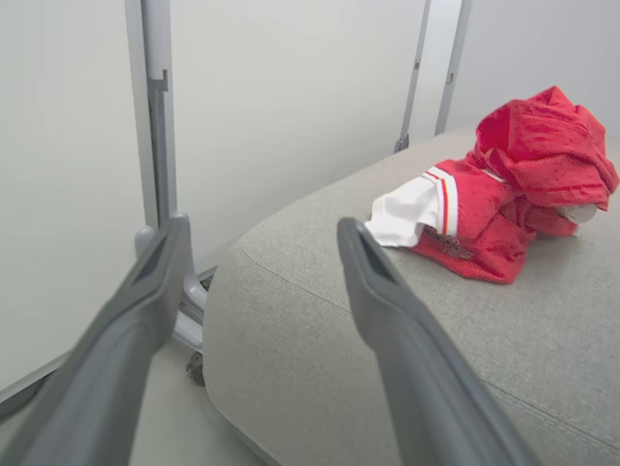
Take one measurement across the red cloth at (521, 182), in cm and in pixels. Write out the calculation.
Actual size ~ 19.9 cm
Endpoints: (426, 256), (599, 122)
Apparent size = sqrt((599 - 426)**2 + (256 - 122)**2) = 219 px
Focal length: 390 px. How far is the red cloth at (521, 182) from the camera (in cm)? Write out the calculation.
Distance from the camera = focal length * actual size / apparent size = 390 * 19.9 / 219 = 35.4 cm
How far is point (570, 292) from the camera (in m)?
0.342
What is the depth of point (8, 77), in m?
0.456
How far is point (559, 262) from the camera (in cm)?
38.2
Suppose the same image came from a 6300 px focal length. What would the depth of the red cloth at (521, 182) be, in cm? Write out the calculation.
Distance from the camera = focal length * actual size / apparent size = 6300 * 19.9 / 219 = 572.5 cm
